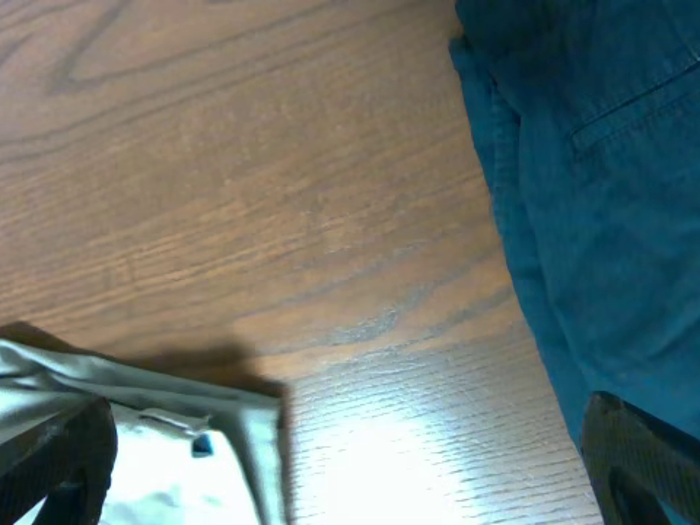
Between the spot at (538, 411) and the spot at (80, 331), the one that lies farther from the camera is the spot at (80, 331).
Along the camera's viewing axis, the spot at (699, 414) is 234 mm out.
The camera is separated from the spot at (393, 334) by 285 mm.
The real-world distance between the spot at (80, 331) and the spot at (538, 411) is approximately 313 mm.
Going straight from the spot at (509, 86) to the spot at (277, 470) covers 268 mm.
The depth of the spot at (277, 470) is 306 mm.
